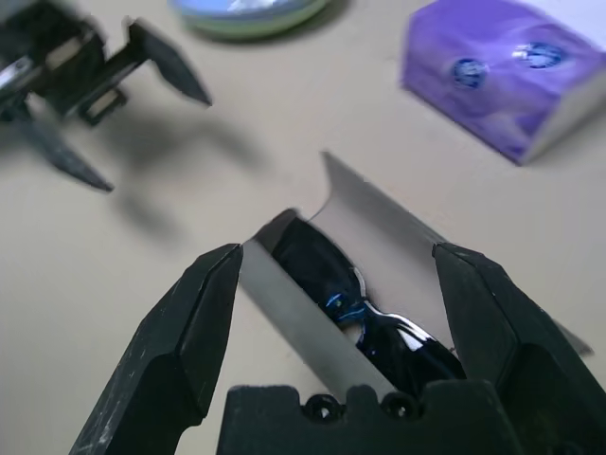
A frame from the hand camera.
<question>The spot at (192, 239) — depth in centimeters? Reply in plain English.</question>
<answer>From the lens, the spot at (192, 239) is about 24.4 cm away.</answer>
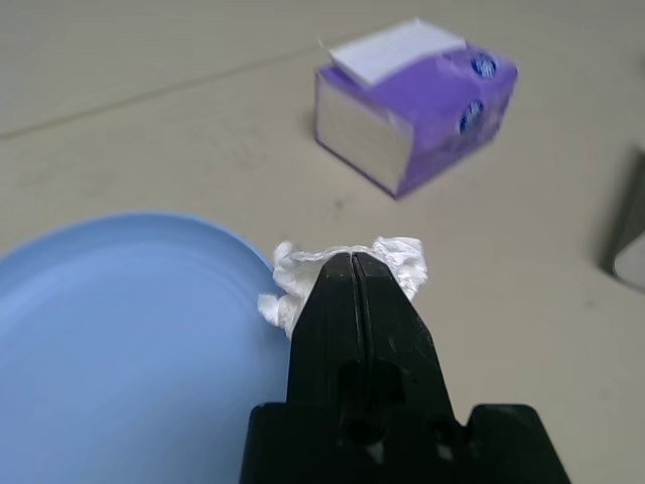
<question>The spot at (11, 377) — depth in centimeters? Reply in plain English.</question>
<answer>From the lens, the spot at (11, 377) is about 18.7 cm away.</answer>
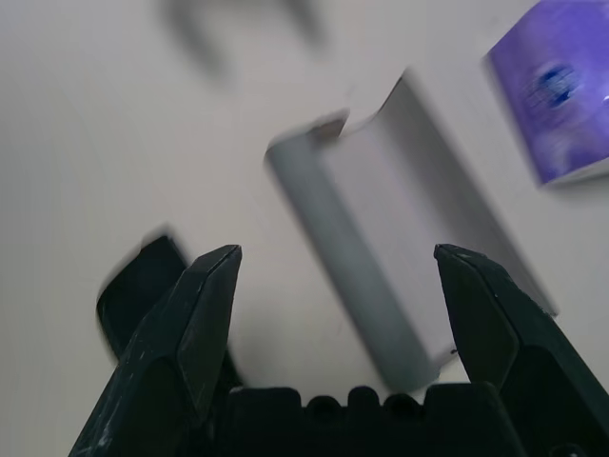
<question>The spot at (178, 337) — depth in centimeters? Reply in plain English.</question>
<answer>From the lens, the spot at (178, 337) is about 7.8 cm away.</answer>
